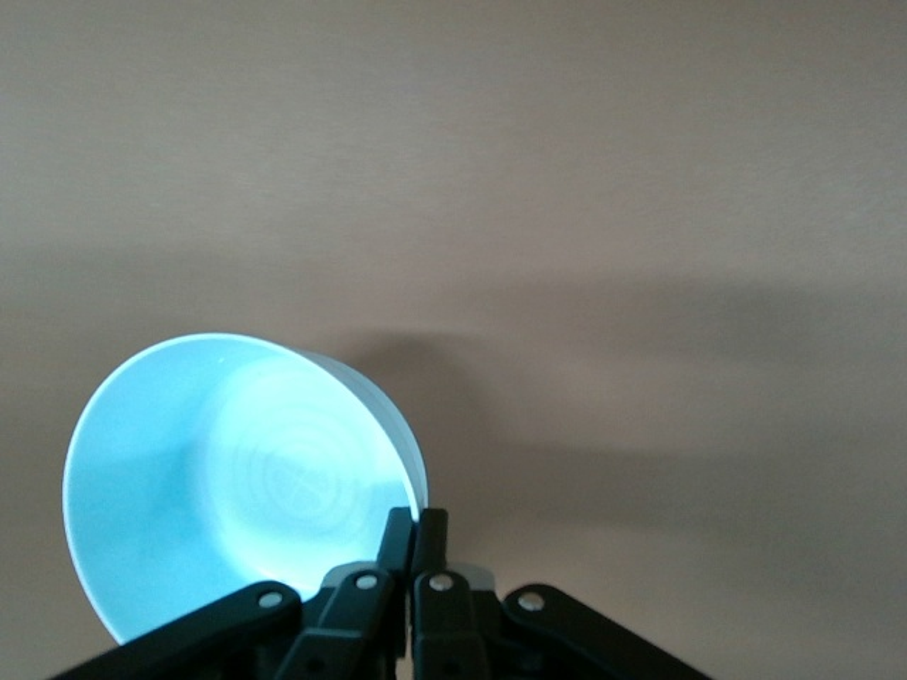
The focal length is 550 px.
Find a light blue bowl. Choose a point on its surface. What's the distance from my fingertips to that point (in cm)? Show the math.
Where the fingertips would meet: at (421, 541), depth: about 16.4 cm
Light blue bowl: at (234, 461), depth: about 19.3 cm
Forward = object depth - fingertip depth = 19.3 - 16.4 = 2.9 cm
Right of the fingertips: about -6.8 cm
Down from the fingertips: about -1.8 cm
Straight-line distance = sqrt(forward^2 + right^2 + down^2) = sqrt(2.9^2 + (-6.8)^2 + (-1.8)^2) = 7.6 cm
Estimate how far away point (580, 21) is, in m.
0.21
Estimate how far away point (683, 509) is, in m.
0.24
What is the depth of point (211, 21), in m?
0.23
